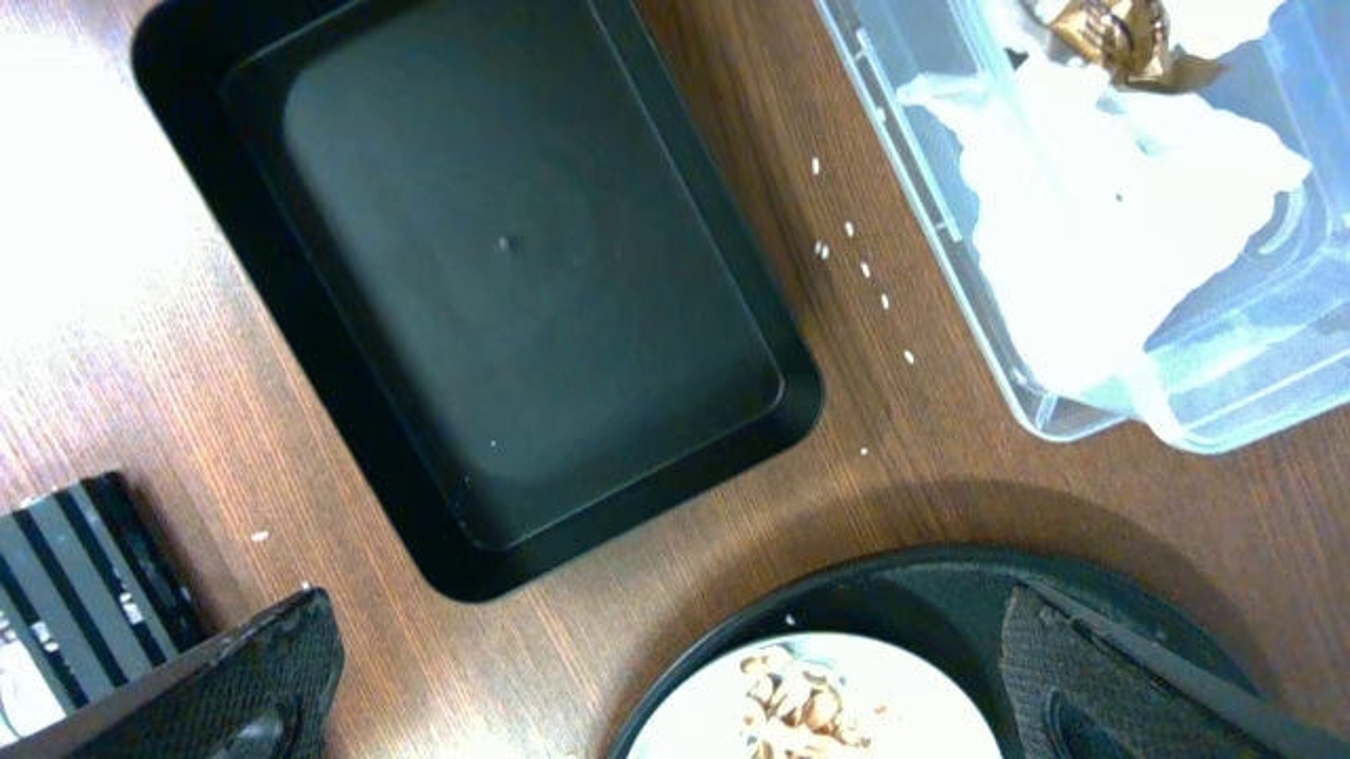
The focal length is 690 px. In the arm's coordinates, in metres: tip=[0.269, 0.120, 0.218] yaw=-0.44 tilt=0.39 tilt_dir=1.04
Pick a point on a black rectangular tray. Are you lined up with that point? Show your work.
Black rectangular tray: at (444, 150)
Spot straight below the gripper: (655, 421)
Offset right in the image ≈ -0.097 m
Offset up in the image ≈ 0.122 m
Image right, in the arm's axes = (cos(yaw), sin(yaw)) = (cos(-0.44), sin(-0.44)) = (0.905, -0.426)
Image up, in the arm's axes = (-sin(yaw), cos(yaw)) = (0.426, 0.905)
Move = offset right × image right + offset up × image up = -0.097 × (0.905, -0.426) + 0.122 × (0.426, 0.905) = (-0.036, 0.152) m
Target = tip + move = (0.269, 0.120) + (-0.036, 0.152) = (0.233, 0.272) m
Length of the move = √((-0.036)² + 0.152²) = 0.156 m
Lined up (within 0.02 m)? 0.156 ≥ 0.02, so no
